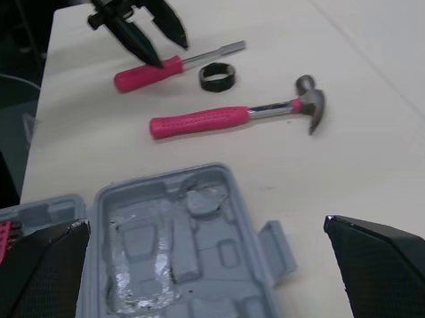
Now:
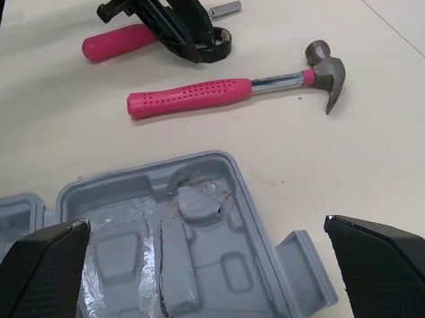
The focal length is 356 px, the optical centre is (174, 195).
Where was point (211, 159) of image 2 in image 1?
[212, 169]
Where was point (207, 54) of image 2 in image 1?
[214, 86]
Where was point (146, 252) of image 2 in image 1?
[161, 239]
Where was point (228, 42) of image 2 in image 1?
[232, 75]
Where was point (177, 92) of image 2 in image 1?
[189, 117]
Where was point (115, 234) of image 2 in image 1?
[138, 226]
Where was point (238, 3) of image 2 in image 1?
[243, 42]
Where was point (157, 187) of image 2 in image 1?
[171, 191]
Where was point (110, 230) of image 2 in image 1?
[135, 223]
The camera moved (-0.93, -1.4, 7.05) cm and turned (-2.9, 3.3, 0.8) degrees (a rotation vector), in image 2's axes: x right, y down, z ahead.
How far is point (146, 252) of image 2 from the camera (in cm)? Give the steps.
Match in image 1: (161, 239)
Lens distortion: small
With the camera's turn undone = (161, 239) rotated by (2.9, -3.3, -0.8) degrees = (141, 221)
Disparity in y = 221 - 252 = -31 px
Pixels from centre = 221 - 195 = 26 px
Depth = (focal length × move down - pixels from centre × move ahead) / disparity = (356 × (-1.4) - 26 × 7.05) / (-31) = (-498.4 - 183.3) / (-31) = -681.7 / (-31) = 22.0 cm
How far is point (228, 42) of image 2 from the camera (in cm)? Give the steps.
Match in image 1: (232, 75)
Lens distortion: small
With the camera's turn undone = (232, 75) rotated by (2.9, -3.3, -0.8) degrees = (210, 55)
Disparity in x = 210 - 228 = -18 px
Pixels from centre = 210 - 174 = 36 px
Depth = (focal length × move right - pixels from centre × move ahead) / disparity = (356 × (-0.93) - 36 × 7.05) / (-18) = (-331.08 - 253.8) / (-18) = -584.88 / (-18) = 32.5 cm
